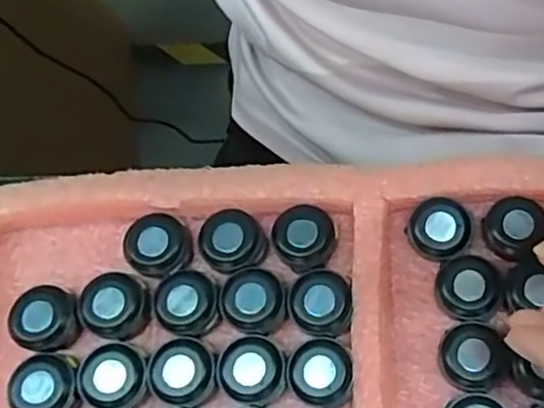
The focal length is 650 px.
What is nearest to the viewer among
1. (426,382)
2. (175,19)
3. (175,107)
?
(426,382)

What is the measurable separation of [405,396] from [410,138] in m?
0.137

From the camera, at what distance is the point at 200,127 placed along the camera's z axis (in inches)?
45.87

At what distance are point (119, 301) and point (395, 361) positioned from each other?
4.98 inches

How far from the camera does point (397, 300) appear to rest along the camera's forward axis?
0.295 m

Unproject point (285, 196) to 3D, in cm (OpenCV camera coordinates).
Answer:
(0.7, -0.3, 30.7)

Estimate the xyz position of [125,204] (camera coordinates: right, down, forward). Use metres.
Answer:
(-0.068, 0.001, 0.325)

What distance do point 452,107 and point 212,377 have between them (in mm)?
178

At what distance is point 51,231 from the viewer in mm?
340

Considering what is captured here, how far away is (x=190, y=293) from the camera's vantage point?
30.1 cm

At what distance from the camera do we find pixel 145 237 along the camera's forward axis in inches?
12.37

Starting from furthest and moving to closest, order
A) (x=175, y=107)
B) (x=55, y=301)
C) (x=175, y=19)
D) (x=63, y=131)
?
(x=175, y=19), (x=175, y=107), (x=63, y=131), (x=55, y=301)

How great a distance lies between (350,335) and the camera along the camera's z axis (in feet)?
0.932

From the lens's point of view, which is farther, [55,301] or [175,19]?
[175,19]

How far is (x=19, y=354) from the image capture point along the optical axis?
0.323 metres

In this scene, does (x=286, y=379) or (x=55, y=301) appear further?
(x=55, y=301)

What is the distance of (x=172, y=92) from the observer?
45.79 inches

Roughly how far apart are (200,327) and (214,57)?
98.6 cm

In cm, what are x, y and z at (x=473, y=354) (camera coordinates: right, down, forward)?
(8.6, 6.5, 26.8)

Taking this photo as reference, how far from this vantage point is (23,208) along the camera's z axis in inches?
13.14

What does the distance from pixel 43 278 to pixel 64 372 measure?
50mm

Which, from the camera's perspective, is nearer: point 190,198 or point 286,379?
point 286,379
